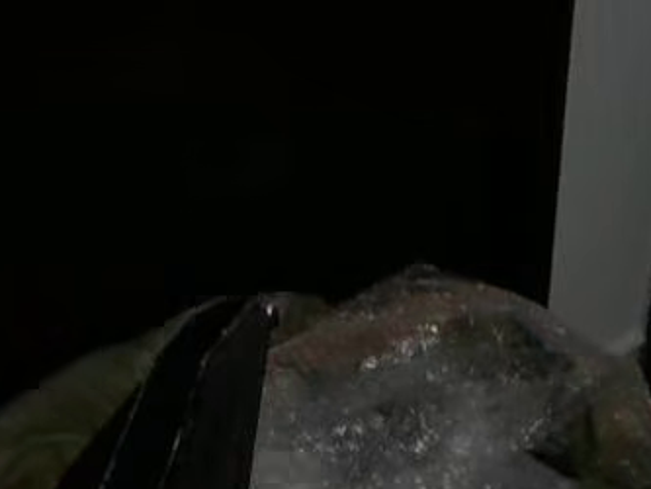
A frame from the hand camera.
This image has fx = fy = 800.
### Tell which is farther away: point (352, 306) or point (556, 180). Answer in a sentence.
That's point (556, 180).

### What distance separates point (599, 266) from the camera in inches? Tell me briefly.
35.8 in, roughly.

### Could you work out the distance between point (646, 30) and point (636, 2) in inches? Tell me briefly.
Somewhere around 1.4 in.

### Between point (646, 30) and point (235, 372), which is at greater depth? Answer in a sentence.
That's point (646, 30).

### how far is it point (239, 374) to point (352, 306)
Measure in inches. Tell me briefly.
Approximately 17.8 in.

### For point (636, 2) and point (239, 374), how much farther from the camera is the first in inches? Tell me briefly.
24.4 in.

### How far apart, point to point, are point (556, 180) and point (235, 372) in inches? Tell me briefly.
29.2 in or so.

